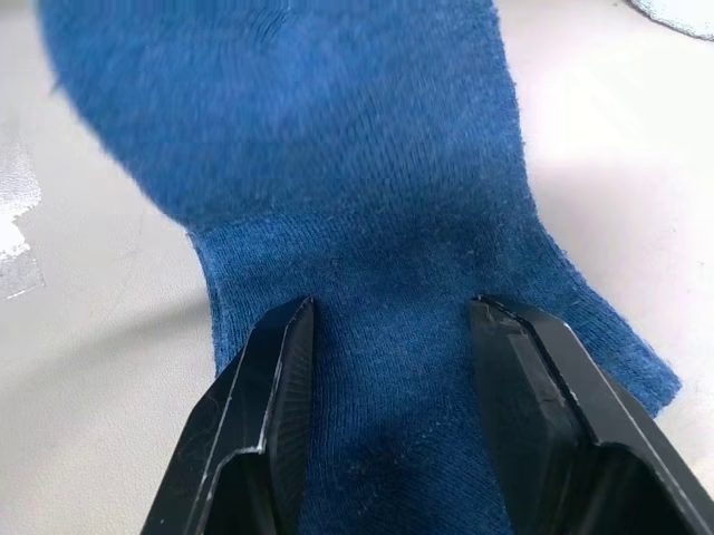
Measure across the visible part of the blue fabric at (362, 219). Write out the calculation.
Real size: about 7.4 cm
Edges: (211, 301), (519, 135)
Size in the image = sqrt((519 - 211)^2 + (301 - 135)^2) = 350 px
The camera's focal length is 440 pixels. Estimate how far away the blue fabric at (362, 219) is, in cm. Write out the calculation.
Depth = focal length * real size / size in the image = 440 * 7.4 / 350 = 9.3 cm
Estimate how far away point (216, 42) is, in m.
0.078
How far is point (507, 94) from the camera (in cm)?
8.7
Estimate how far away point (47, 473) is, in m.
0.092
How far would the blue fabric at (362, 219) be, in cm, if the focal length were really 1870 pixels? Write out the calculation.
Depth = focal length * real size / size in the image = 1870 * 7.4 / 350 = 39.5 cm
